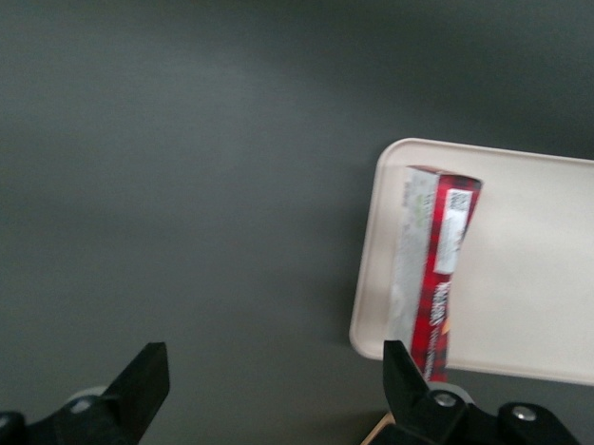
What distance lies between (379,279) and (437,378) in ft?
0.406

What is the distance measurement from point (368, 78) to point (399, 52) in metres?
0.041

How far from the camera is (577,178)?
402 mm

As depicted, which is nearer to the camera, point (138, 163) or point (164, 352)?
point (164, 352)

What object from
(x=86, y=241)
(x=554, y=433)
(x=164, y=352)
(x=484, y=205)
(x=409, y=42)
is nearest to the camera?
(x=554, y=433)

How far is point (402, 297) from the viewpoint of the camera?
0.410 meters

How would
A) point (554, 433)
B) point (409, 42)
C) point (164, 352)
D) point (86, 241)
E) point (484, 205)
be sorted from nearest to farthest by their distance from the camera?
point (554, 433) < point (164, 352) < point (409, 42) < point (484, 205) < point (86, 241)

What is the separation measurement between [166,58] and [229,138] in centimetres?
10.6

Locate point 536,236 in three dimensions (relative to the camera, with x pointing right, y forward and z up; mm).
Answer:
(275, 418, -16)

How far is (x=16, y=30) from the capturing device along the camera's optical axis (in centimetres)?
39.8

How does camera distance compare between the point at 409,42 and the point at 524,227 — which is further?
the point at 524,227

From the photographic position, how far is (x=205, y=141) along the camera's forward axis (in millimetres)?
414

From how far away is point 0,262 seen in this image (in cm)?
45.9

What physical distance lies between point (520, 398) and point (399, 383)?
18.11 inches

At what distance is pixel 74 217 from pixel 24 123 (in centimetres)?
11.7

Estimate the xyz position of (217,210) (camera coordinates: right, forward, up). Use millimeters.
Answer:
(-93, 430, 14)

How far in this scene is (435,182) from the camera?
1.053ft

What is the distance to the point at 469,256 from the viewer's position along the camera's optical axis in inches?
16.78

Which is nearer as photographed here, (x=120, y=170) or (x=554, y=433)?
(x=554, y=433)

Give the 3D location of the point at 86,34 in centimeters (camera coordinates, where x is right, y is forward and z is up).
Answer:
(-22.4, 39.5, 20.1)

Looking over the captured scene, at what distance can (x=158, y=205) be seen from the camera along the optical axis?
0.432 m

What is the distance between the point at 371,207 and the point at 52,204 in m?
0.376

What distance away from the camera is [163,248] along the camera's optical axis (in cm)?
44.3
